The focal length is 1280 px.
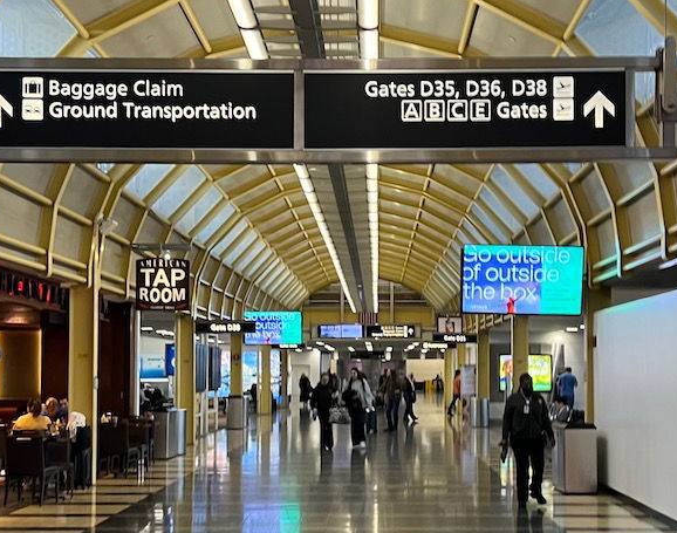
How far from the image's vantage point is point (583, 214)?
18.5 m

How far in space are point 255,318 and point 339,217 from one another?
38.7ft

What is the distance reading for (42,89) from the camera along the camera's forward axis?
7771 millimetres

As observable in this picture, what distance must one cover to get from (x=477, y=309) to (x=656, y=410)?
11.0 feet

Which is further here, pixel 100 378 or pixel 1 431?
pixel 100 378

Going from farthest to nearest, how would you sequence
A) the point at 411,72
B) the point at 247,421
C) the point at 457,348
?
the point at 457,348 > the point at 247,421 > the point at 411,72

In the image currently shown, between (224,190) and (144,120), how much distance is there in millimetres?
18195

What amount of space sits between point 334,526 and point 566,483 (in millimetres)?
4817

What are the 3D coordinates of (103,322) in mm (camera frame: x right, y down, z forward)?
(-4082, 976, 22333)

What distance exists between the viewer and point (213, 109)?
7.73 meters

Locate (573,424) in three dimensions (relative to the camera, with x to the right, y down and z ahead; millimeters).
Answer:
(3210, 2161, 17593)

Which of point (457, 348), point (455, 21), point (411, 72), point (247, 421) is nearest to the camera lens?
point (411, 72)

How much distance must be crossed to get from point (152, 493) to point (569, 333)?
12217 millimetres

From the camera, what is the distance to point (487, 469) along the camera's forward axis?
2159 centimetres

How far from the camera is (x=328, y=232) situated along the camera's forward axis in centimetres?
2831

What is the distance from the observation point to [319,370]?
61244mm

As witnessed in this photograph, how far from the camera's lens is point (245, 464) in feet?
74.8

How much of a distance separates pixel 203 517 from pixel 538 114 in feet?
27.9

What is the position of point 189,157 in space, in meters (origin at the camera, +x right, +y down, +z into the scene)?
(-0.89, -0.65, 7.61)

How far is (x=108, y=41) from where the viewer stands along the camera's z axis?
48.5 feet

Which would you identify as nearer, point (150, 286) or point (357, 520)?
point (357, 520)

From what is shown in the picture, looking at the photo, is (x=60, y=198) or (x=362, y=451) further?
(x=362, y=451)

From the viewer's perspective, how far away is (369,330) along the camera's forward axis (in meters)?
46.7
